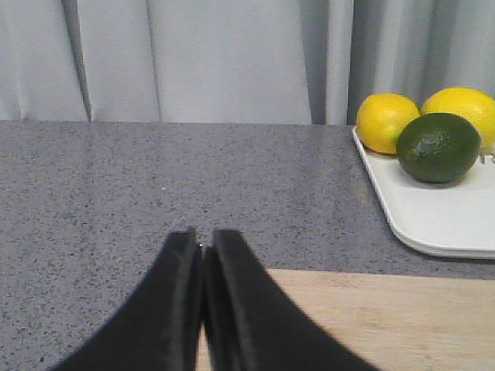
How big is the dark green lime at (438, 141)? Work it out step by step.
Actual size: about 6.4 cm
Opposite edges: (438, 113), (438, 182)
Apparent size = 182 - 113 = 69 px
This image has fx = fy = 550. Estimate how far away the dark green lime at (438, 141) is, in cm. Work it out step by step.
Distance from the camera = focal length * actual size / apparent size = 550 * 6.4 / 69 = 51.0 cm
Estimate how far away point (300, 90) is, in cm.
68.0
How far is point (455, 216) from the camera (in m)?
0.472
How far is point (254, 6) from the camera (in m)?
0.643
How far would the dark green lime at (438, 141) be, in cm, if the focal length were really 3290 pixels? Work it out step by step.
Distance from the camera = focal length * actual size / apparent size = 3290 * 6.4 / 69 = 305.2 cm
